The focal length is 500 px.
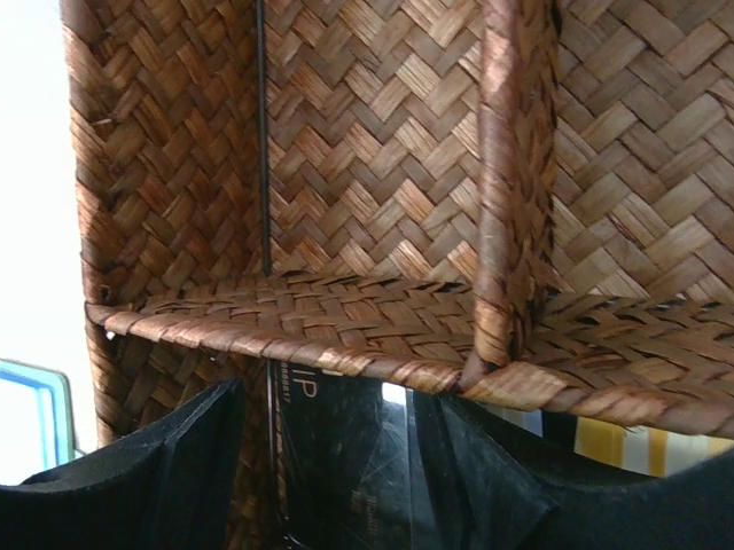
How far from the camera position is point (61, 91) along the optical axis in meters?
0.223

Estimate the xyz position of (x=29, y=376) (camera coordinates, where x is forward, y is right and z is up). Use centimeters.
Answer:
(26.0, -18.6, -5.6)

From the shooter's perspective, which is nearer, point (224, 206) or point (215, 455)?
point (215, 455)

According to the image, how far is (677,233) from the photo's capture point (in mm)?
132

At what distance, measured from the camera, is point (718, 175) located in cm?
12.7

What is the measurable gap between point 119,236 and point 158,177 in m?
0.021

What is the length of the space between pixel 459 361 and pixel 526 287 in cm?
2.2

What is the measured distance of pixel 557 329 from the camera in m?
0.113

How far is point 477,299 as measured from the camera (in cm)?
7.6

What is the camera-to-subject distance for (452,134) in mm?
153

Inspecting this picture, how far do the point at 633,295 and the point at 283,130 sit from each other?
0.404ft

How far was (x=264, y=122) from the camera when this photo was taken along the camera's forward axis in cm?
17.8

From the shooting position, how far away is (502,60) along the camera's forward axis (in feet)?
0.234

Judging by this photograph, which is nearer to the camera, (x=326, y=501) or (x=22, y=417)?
(x=326, y=501)

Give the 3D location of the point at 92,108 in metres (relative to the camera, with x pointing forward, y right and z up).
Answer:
(0.112, -0.064, 0.039)

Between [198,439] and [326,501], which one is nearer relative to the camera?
[198,439]

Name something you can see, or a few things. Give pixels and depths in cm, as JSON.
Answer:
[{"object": "credit cards", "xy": [335, 441], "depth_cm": 18.0}]
